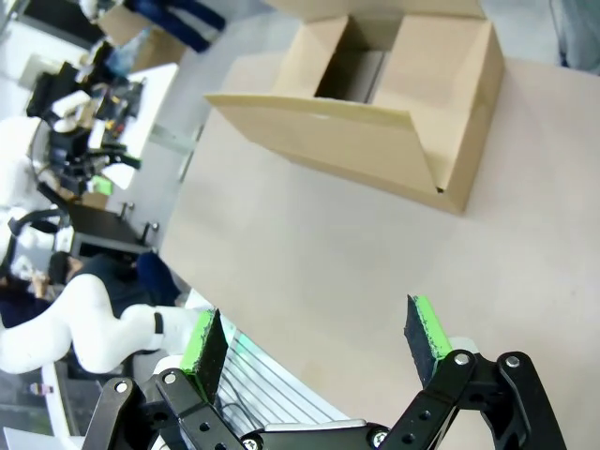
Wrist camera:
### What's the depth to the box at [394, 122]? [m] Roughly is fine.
0.28 m

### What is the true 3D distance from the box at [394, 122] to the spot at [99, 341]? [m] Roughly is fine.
0.68 m

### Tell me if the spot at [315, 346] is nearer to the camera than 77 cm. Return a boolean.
true

